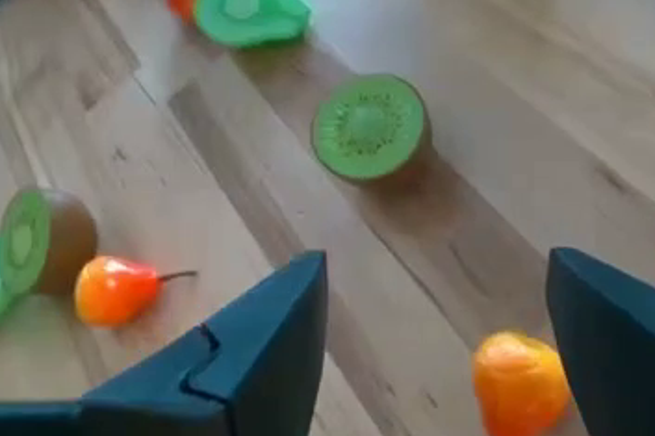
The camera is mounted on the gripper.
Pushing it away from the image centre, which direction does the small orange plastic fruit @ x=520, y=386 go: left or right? right
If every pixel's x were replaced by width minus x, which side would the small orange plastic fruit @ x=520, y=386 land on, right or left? left
